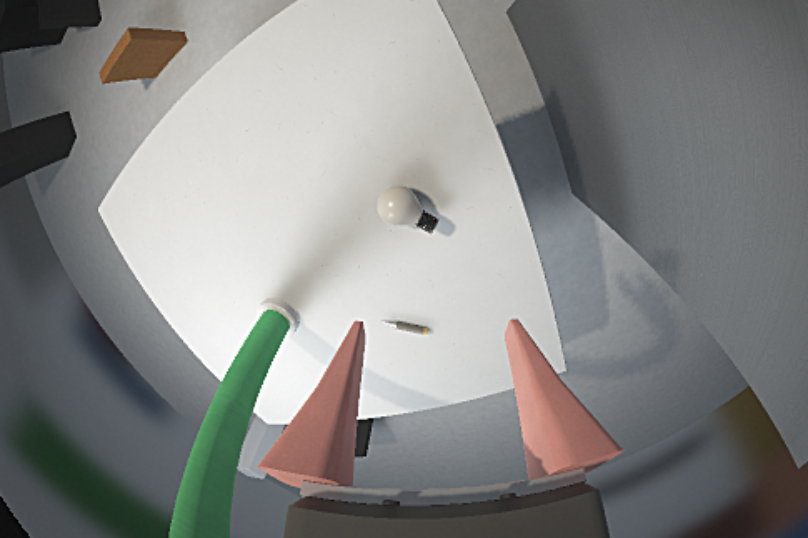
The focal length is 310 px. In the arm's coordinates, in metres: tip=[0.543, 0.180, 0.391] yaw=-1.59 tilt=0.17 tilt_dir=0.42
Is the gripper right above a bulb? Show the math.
Bulb: pixel (404, 209)
Spot straight below the gripper: (438, 167)
Error right in the picture ~ -0.043 m
Error up in the picture ~ -0.044 m
Picture right, in the arm's axes = (cos(yaw), sin(yaw)) = (cos(-1.59), sin(-1.59)) = (-0.019, -1.000)
Picture up, in the arm's axes = (-sin(yaw), cos(yaw)) = (1.000, -0.019)
Move = error right * picture right + error up * picture up = -0.043 * (-0.019, -1.000) + (-0.044) * (1.000, -0.019) = (-0.043, 0.044) m
Target = tip + move = (0.543, 0.180) + (-0.043, 0.044) = (0.500, 0.224) m
Distance to move = sqrt((-0.043)**2 + 0.044**2) = 0.062 m
Lined up (within 0.02 m)? 0.062 >= 0.02, so no
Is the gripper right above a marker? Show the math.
Marker: pixel (408, 327)
Spot straight below the gripper: (438, 167)
Error right in the picture ~ -0.043 m
Error up in the picture ~ -0.283 m
Picture right, in the arm's axes = (cos(yaw), sin(yaw)) = (cos(-1.59), sin(-1.59)) = (-0.019, -1.000)
Picture up, in the arm's axes = (-sin(yaw), cos(yaw)) = (1.000, -0.019)
Move = error right * picture right + error up * picture up = -0.043 * (-0.019, -1.000) + (-0.283) * (1.000, -0.019) = (-0.282, 0.048) m
Target = tip + move = (0.543, 0.180) + (-0.282, 0.048) = (0.261, 0.228) m
Distance to move = sqrt((-0.282)**2 + 0.048**2) = 0.286 m
Lined up (within 0.02 m)? 0.286 >= 0.02, so no
